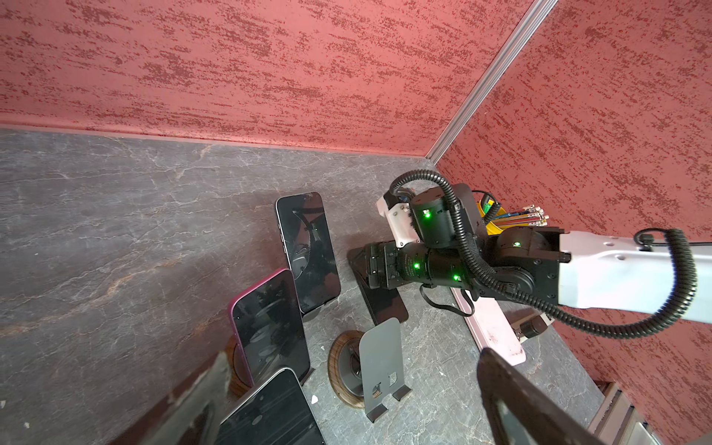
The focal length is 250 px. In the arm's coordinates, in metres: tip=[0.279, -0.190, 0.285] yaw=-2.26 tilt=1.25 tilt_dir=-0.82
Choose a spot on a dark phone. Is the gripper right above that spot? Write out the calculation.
Dark phone: pixel (273, 419)
Spot straight below the gripper: (278, 422)
Error right in the picture: about -0.004 m
Error up in the picture: about 0.002 m
Picture right, in the arm's axes = (cos(yaw), sin(yaw)) = (cos(-2.26), sin(-2.26)) = (-0.636, -0.772)
Picture up, in the arm's axes = (-sin(yaw), cos(yaw)) = (0.772, -0.636)
Move = error right * picture right + error up * picture up = -0.004 * (-0.636, -0.772) + 0.002 * (0.772, -0.636) = (0.004, 0.002) m
Goal = tip + move = (0.279, -0.190) + (0.004, 0.002) = (0.283, -0.188) m
Distance to move = sqrt(0.004^2 + 0.002^2) = 0.004 m
Lined up (within 0.02 m)? 0.004 < 0.02, so yes
